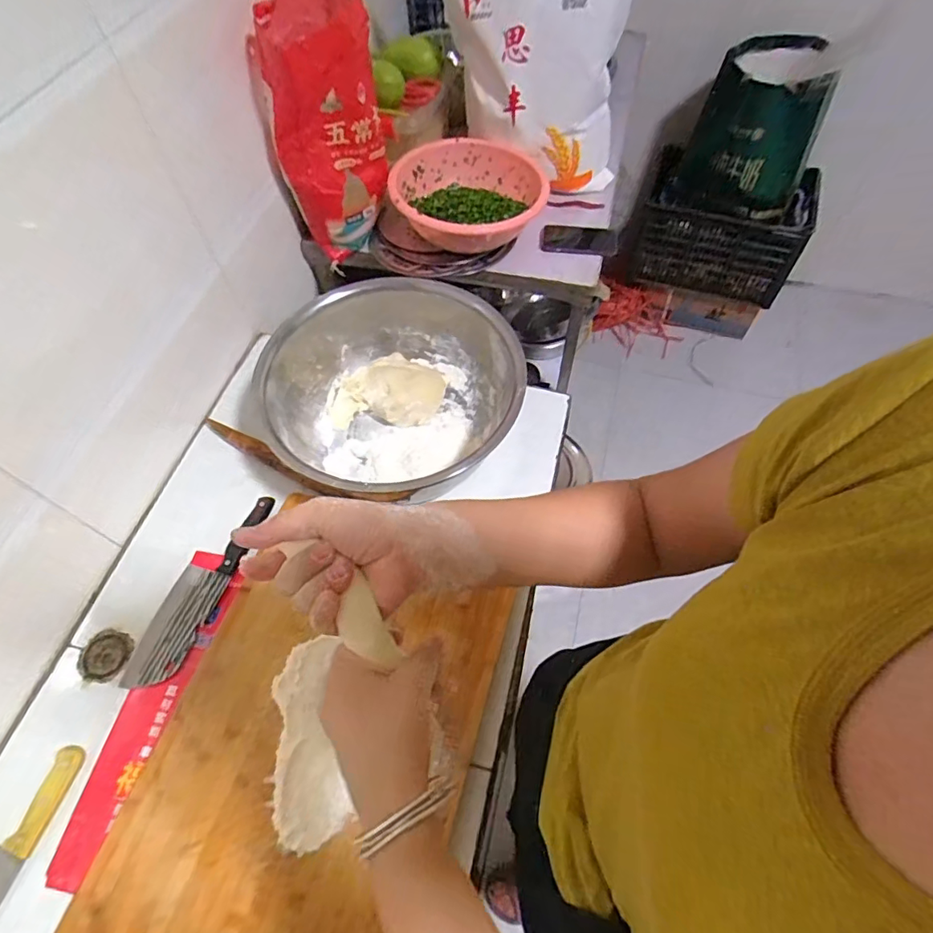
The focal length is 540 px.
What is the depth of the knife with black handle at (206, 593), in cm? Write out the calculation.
Edges: (259, 499), (145, 687)
Actual span ≈ 31.7 cm
Apparent span = √((259 − 145)² + (687 − 499)²) = 220 px
Distance = focal length × actual span ÷ apparent span = 540 × 31.7 ÷ 220 = 77.8 cm
